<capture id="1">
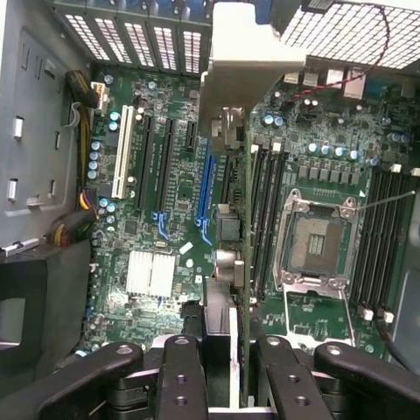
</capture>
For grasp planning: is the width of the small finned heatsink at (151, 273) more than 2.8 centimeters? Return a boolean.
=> True
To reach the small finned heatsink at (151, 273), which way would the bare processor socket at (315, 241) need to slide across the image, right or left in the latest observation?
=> Left
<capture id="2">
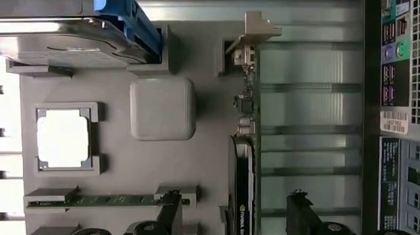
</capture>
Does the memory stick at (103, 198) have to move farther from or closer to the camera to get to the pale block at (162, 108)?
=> Closer
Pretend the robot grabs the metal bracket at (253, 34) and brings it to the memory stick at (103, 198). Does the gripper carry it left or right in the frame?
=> Left
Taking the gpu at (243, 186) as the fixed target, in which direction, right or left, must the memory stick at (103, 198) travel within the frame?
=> Right
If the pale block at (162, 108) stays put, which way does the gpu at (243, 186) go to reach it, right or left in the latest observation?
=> Left
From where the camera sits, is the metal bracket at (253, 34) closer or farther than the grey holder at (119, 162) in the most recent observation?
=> Closer
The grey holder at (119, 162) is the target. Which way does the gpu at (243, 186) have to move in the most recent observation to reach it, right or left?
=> Left
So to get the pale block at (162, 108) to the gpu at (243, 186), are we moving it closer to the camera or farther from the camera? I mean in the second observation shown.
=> Farther
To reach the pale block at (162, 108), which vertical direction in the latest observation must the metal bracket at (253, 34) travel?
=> Down
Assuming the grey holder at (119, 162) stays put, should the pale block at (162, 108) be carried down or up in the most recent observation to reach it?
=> Down
